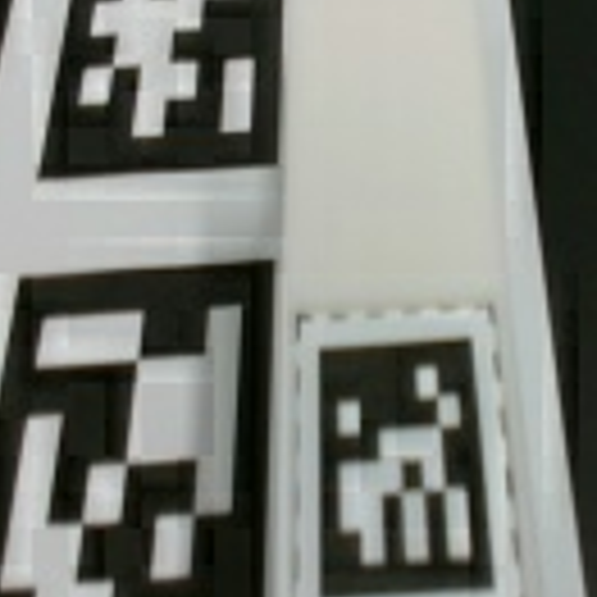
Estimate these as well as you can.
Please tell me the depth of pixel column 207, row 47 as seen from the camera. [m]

Roughly 0.155m.

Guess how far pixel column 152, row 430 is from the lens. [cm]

Roughly 12.2cm from the viewpoint.

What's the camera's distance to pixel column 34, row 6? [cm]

Its depth is about 16.5cm.

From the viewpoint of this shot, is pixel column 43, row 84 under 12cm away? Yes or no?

No

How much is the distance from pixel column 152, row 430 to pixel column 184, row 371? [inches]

Estimated: 0.3in.

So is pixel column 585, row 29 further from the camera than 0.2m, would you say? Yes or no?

No

